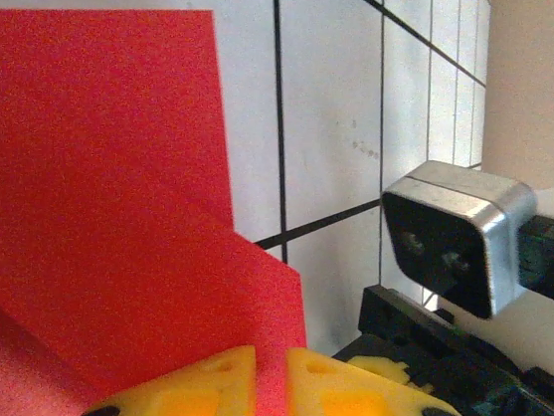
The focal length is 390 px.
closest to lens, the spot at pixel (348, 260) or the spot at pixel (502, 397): The spot at pixel (502, 397).
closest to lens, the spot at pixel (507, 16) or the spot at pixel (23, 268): The spot at pixel (23, 268).
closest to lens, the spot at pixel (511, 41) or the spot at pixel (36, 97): The spot at pixel (36, 97).
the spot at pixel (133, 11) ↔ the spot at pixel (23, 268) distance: 2 in.
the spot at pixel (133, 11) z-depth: 3 in.
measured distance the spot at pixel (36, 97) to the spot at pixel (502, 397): 6 in.
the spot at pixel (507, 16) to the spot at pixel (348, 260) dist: 21 in.
